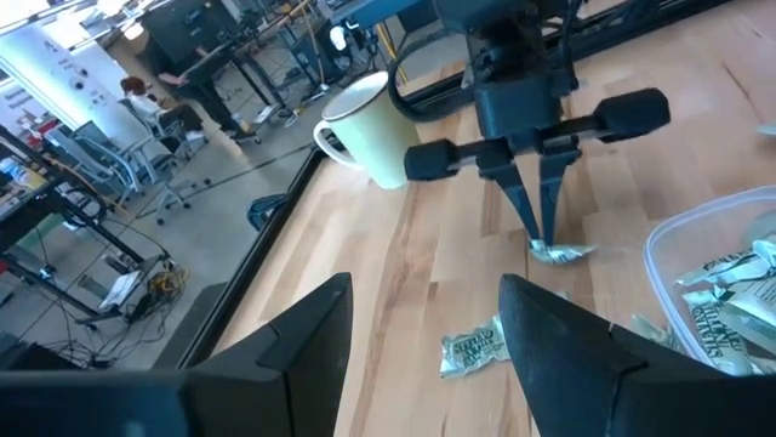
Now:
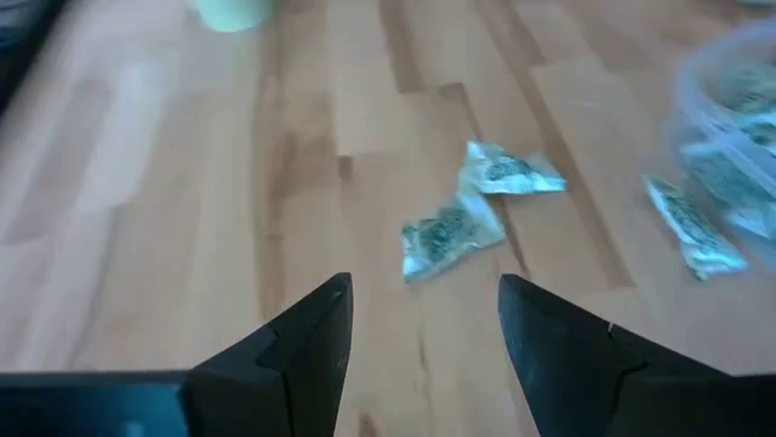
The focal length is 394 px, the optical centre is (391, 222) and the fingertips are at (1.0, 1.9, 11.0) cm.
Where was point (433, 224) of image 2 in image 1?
[467, 338]
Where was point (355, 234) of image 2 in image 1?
[426, 339]
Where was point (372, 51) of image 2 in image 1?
[473, 205]
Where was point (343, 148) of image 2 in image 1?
[435, 277]
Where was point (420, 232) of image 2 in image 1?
[454, 343]
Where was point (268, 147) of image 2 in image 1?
[392, 272]
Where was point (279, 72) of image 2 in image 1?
[410, 220]
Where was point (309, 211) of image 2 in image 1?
[405, 320]
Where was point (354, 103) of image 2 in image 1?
[450, 244]
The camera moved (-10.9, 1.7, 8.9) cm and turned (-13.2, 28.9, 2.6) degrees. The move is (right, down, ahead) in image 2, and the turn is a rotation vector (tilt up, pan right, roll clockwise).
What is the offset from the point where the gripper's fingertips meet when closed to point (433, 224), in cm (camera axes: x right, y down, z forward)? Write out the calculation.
Same point in image 1: (467, 338)
Lens distortion: small
With the camera's turn undone = (467, 338) rotated by (13.2, -28.9, -2.6) degrees = (266, 245)
Shift in x = 266 - 433 = -167 px
Pixels from centre = 266 - 391 = -125 px
Depth = (focal length * move right - pixels from centre * move ahead) / shift = (394 * (-10.9) - (-125) * 8.9) / (-167) = (-4294.6 - (-1112.5)) / (-167) = -3182.1 / (-167) = 19.1 cm
Right of the camera = (x - centre x) * depth / focal length = (433 - 391) * 19.1 / 394 = 2.0 cm
Down from the camera = (y - centre y) * depth / focal length = (224 - 222) * 19.1 / 394 = 0.1 cm
From the fingertips = (right, down, depth) - fingertips = (2.0, 0.1, 19.1) - (1.0, 1.9, 11.0) = (1.0, -1.8, 8.1) cm
Between the fingers? no
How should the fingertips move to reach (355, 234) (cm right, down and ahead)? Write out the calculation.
Same point in image 1: (426, 339)
Lens distortion: small
With the camera's turn undone = (426, 339) rotated by (13.2, -28.9, -2.6) degrees = (223, 252)
Shift in x = 223 - 355 = -132 px
Pixels from centre = 223 - 391 = -168 px
Depth = (focal length * move right - pixels from centre * move ahead) / shift = (394 * (-10.9) - (-168) * 8.9) / (-132) = (-4294.6 - (-1495.2)) / (-132) = -2799.4 / (-132) = 21.2 cm
Right of the camera = (x - centre x) * depth / focal length = (355 - 391) * 21.2 / 394 = -1.9 cm
Down from the camera = (y - centre y) * depth / focal length = (234 - 222) * 21.2 / 394 = 0.6 cm
From the fingertips = (right, down, depth) - fingertips = (-1.9, 0.6, 21.2) - (1.0, 1.9, 11.0) = (-2.9, -1.3, 10.2) cm
Between the fingers? no
